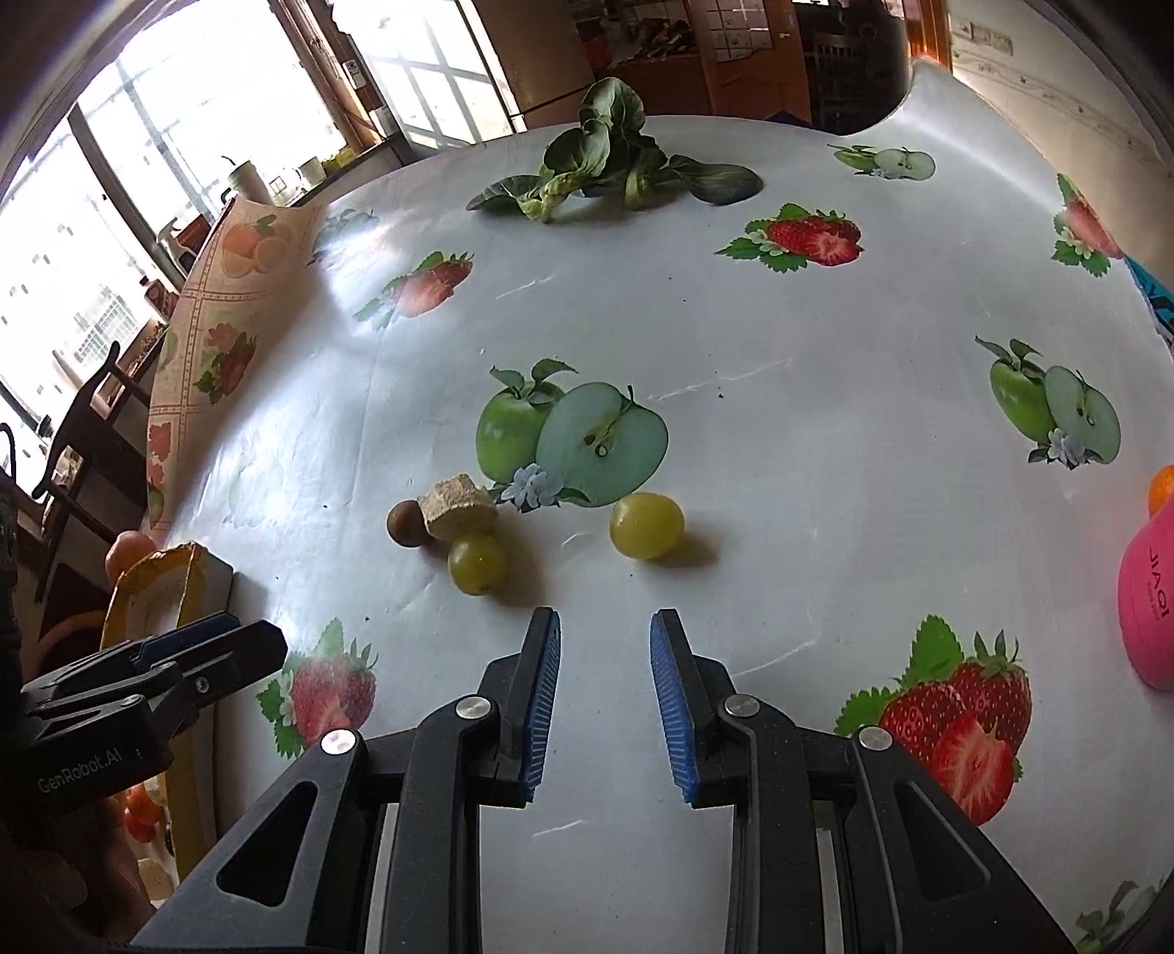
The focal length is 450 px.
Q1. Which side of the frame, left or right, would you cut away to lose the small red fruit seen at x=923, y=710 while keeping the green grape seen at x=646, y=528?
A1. right

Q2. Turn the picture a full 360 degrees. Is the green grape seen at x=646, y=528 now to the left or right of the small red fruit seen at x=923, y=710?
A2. left

